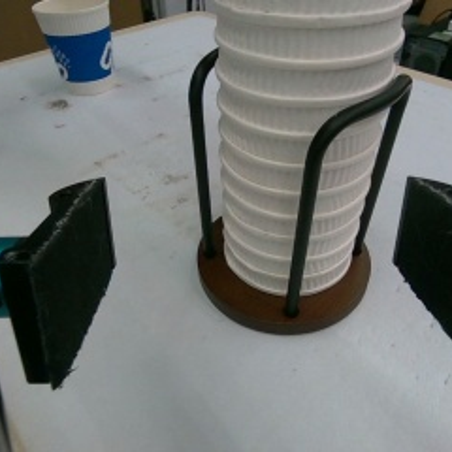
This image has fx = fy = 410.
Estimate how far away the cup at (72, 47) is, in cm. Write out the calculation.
Real span ≈ 6.4 cm
Opposite edges: (51, 49), (111, 44)
Span in the image = √((111 − 51)² + (49 − 44)²) = 60 px
Distance = focal length × real span / span in the image = 410 × 6.4 / 60 = 43.7 cm
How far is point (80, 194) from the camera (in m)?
0.096
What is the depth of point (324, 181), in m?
0.180
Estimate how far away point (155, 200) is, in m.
0.320
